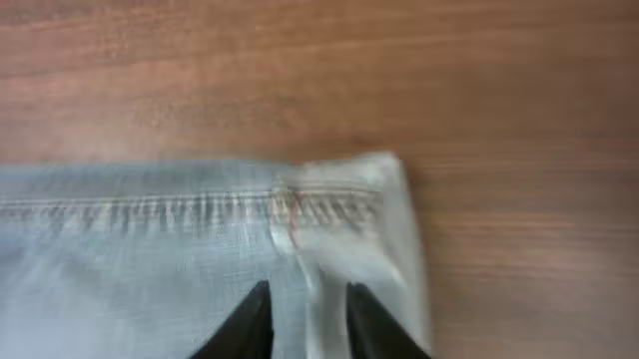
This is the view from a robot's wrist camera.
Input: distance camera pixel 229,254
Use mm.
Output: 127 mm
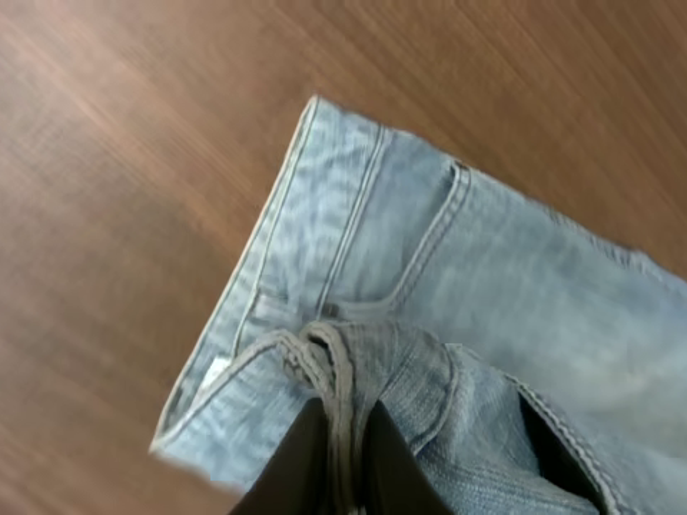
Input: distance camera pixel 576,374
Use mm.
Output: 314 mm
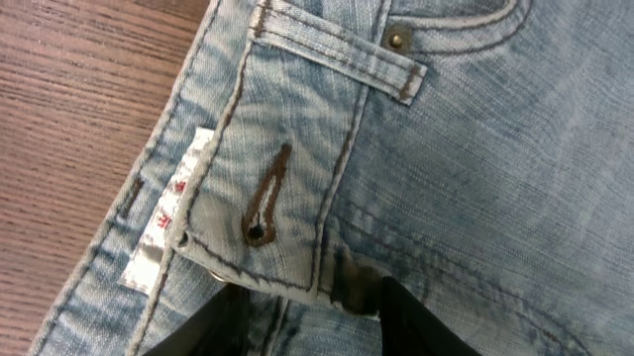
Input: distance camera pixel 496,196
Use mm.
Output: 127 mm
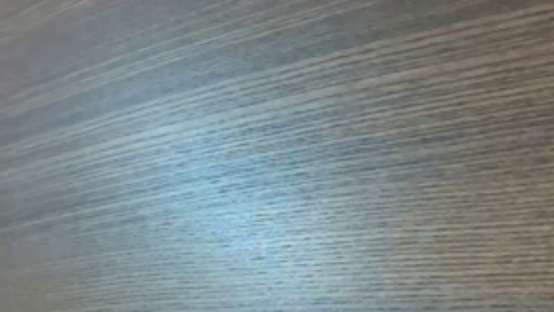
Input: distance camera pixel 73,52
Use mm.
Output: 311 mm
